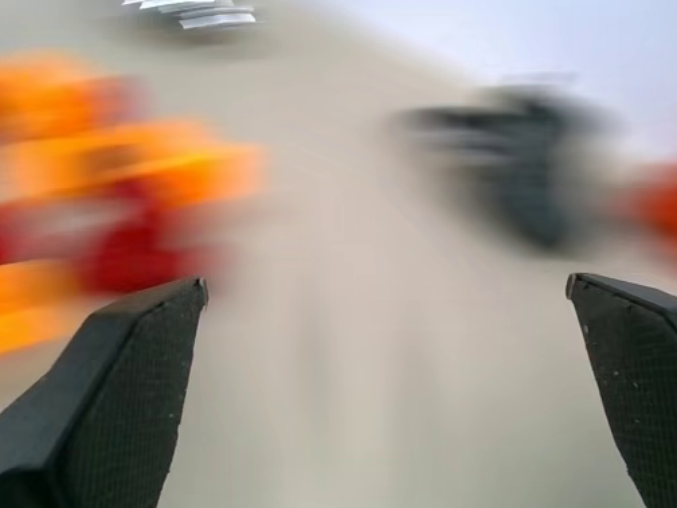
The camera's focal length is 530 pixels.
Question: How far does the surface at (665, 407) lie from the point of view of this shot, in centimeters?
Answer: 7.0 centimeters

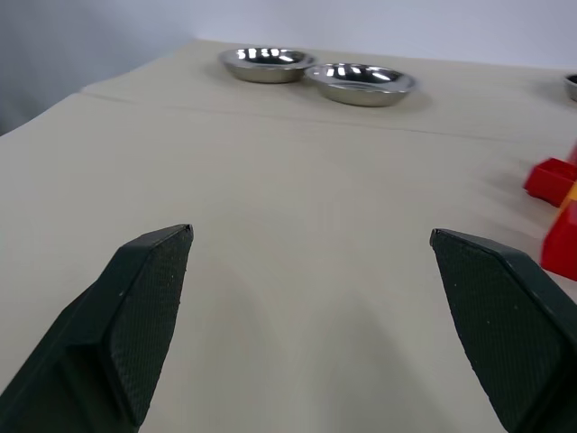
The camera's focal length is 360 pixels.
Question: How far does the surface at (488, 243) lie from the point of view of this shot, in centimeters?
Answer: 8.2 centimeters

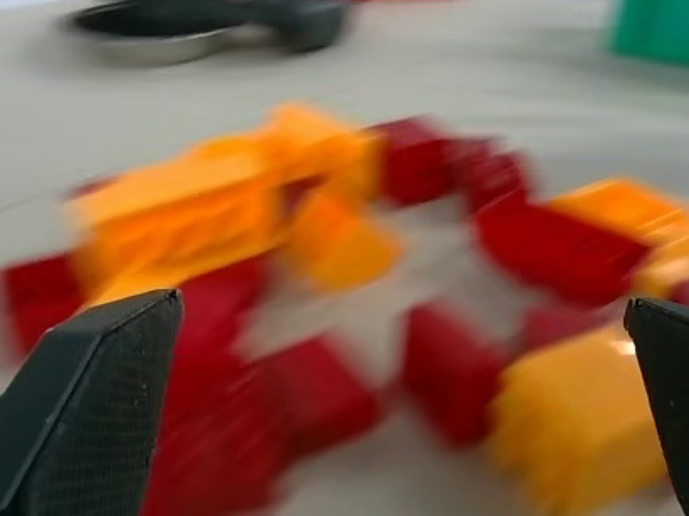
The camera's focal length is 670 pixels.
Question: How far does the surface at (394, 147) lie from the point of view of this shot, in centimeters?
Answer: 28.5 centimeters

